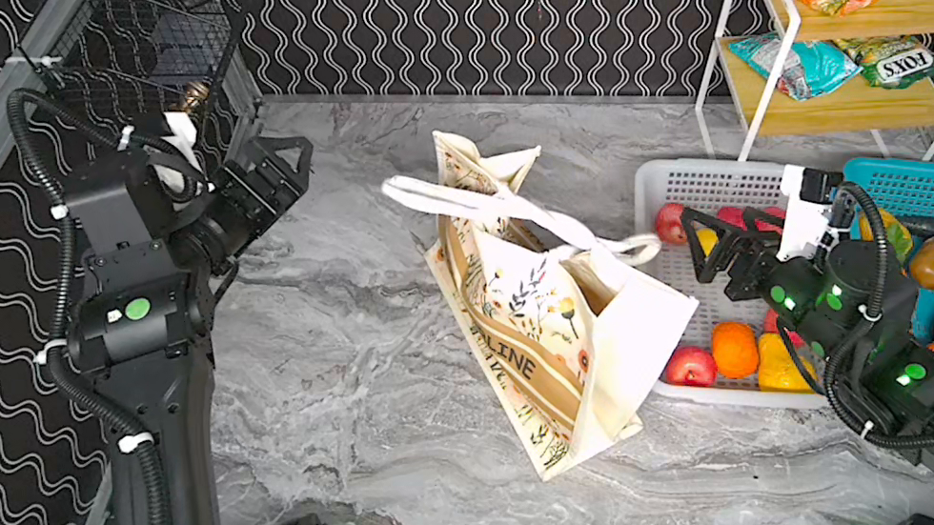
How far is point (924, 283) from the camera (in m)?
0.972
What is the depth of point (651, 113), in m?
1.212
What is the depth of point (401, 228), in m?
1.065
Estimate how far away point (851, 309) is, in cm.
57.4
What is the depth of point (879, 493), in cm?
83.5
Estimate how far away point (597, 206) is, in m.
1.072
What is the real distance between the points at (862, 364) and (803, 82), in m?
0.536
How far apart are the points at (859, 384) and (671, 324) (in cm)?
18.2
